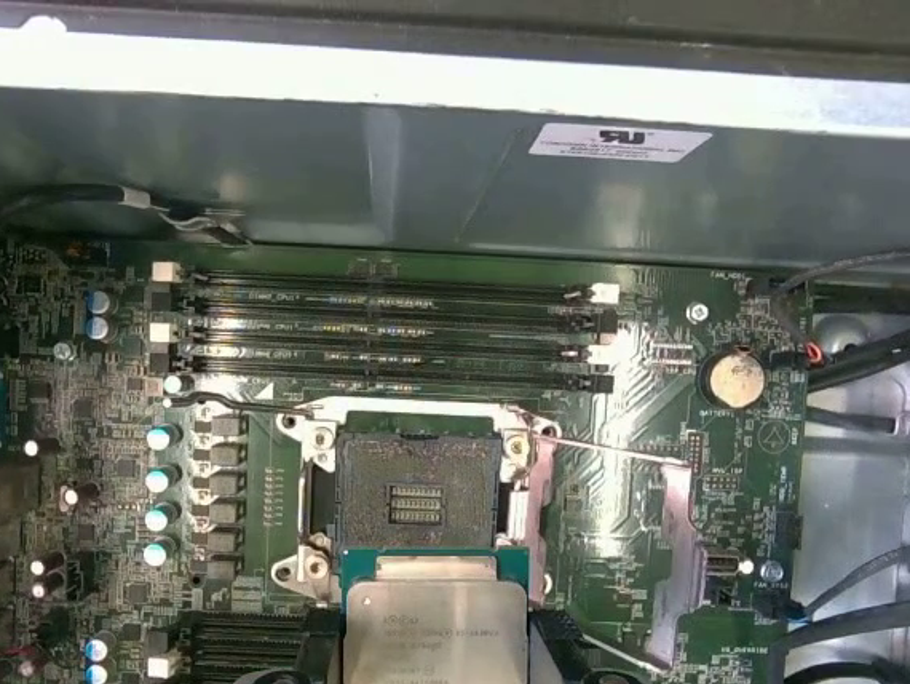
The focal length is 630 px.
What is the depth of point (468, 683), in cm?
14.4
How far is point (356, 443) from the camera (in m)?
0.229
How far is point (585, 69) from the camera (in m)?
0.080
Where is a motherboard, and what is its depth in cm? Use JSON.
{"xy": [237, 419], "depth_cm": 22.5}
